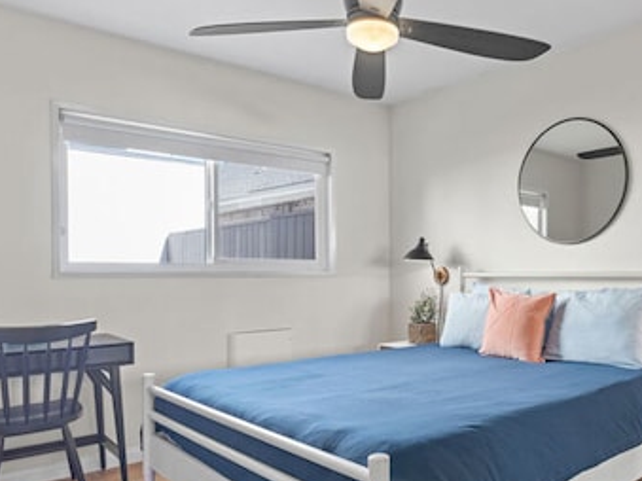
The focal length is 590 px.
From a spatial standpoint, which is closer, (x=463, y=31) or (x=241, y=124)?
(x=463, y=31)

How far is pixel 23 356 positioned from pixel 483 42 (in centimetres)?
247

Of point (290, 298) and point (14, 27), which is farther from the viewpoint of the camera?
point (290, 298)

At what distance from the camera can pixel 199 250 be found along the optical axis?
4.18 meters

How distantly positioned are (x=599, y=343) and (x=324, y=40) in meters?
2.36

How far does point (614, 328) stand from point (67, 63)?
332cm

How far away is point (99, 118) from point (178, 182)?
1.99 ft

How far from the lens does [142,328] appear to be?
151 inches

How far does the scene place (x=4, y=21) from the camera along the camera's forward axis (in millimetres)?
3553

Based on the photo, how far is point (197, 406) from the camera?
2.42 m

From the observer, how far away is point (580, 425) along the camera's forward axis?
2.02 meters

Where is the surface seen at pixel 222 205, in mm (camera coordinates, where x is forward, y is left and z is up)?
(4275, 640, 228)

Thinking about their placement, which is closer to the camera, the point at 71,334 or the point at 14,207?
the point at 71,334

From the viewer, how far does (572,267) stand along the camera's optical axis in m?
3.45

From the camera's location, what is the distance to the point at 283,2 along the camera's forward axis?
3.21 meters

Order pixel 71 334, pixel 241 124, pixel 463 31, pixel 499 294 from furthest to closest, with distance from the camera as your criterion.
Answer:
pixel 241 124 > pixel 499 294 > pixel 71 334 > pixel 463 31

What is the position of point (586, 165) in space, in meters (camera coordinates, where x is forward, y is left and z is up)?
(3.44, -1.63, 0.46)

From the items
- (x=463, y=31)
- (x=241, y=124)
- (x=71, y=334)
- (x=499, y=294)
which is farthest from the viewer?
(x=241, y=124)

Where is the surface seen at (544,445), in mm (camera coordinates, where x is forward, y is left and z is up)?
(1856, -750, -693)

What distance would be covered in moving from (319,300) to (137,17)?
2.18 metres

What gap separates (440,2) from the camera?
3051 mm

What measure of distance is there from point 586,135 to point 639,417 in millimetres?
1852

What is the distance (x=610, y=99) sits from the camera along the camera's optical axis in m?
3.32
